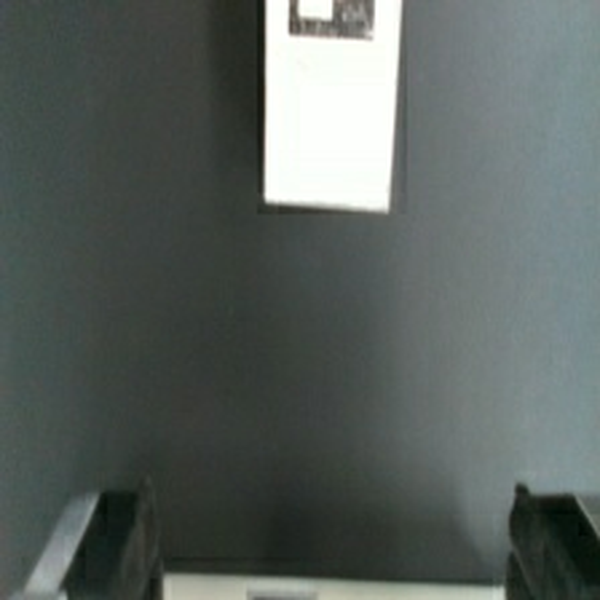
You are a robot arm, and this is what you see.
What's the z-distance of the surface at 44,421 from the camera? Use centimeters.
=> around 13.9 centimeters
is the surface at 486,569 closer than 8 centimeters to the camera
Yes or no?
=> no
farther from camera: the surface at 579,226 than the surface at 290,188? Yes or no?
=> yes
Quick check: how far is the surface at 451,108 from the surface at 290,188? Use centimeters.
=> around 5.7 centimeters
Looking at this photo, what's the depth of the surface at 421,309? Use centimeters.
=> around 13.7 centimeters
Q: distance between the surface at 529,365 and the surface at 44,421? Use centimeters.
=> around 16.1 centimeters
